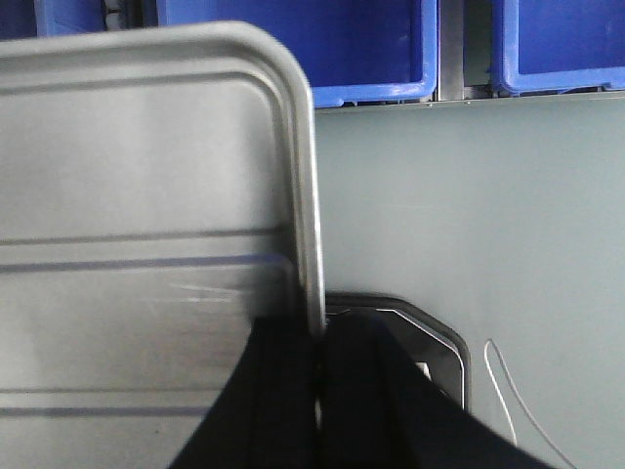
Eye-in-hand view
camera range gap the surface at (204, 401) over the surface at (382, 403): 0.054 meters.
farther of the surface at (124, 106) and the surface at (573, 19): The surface at (573, 19).
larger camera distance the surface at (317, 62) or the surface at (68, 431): The surface at (317, 62).
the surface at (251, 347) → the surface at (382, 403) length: 0.033 meters.
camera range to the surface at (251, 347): 0.108 meters.
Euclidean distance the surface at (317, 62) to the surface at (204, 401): 0.838 meters.
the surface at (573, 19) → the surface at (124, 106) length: 0.977 meters.
